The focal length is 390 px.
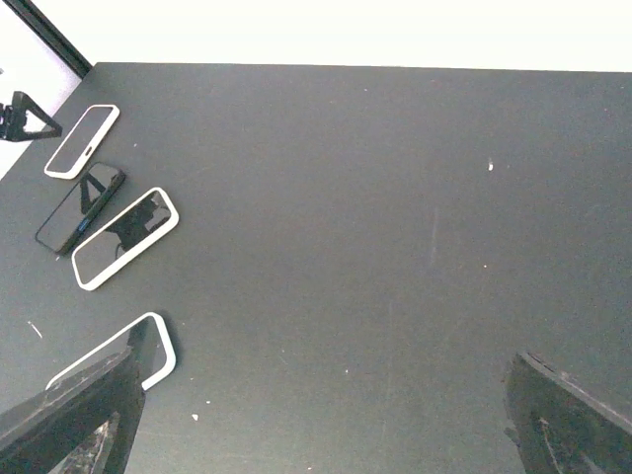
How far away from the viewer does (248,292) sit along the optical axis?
41.3cm

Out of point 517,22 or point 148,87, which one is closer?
point 517,22

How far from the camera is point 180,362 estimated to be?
40.0 cm

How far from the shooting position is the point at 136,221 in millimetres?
507

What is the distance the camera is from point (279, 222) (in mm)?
445

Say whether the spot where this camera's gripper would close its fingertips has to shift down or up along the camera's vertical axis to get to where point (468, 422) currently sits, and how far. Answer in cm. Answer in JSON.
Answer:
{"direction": "down", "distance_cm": 10.9}

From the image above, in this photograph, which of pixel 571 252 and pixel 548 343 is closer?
pixel 548 343

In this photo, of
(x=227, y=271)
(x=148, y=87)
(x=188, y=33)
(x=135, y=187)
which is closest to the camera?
(x=227, y=271)

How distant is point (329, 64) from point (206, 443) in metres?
0.495

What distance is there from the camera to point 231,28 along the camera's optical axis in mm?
569

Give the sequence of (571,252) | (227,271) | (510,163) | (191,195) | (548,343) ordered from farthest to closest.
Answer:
1. (191,195)
2. (227,271)
3. (510,163)
4. (571,252)
5. (548,343)

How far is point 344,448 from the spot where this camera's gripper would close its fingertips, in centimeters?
26.1

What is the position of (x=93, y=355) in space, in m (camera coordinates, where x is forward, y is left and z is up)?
(0.427, 0.244, -0.130)

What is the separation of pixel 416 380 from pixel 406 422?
0.110 feet

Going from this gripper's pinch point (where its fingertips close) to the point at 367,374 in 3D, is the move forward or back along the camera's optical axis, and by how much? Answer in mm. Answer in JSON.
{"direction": "forward", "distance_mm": 241}

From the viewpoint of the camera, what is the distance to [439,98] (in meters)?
0.457

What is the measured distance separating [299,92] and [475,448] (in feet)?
1.526

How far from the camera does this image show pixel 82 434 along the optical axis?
2.86 inches

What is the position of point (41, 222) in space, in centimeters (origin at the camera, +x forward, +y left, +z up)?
(58.9, 41.6, 2.4)

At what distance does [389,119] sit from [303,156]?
0.113m

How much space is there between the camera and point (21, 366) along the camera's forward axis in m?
0.466

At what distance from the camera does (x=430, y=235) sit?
1.245 ft

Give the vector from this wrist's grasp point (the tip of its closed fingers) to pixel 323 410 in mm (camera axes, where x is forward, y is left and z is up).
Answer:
(239, -7, -116)

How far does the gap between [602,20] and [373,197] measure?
272mm

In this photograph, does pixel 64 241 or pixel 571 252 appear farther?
pixel 64 241

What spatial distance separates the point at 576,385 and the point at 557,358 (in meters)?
0.275

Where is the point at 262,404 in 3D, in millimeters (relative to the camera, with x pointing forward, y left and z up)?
(353, 46, -152)
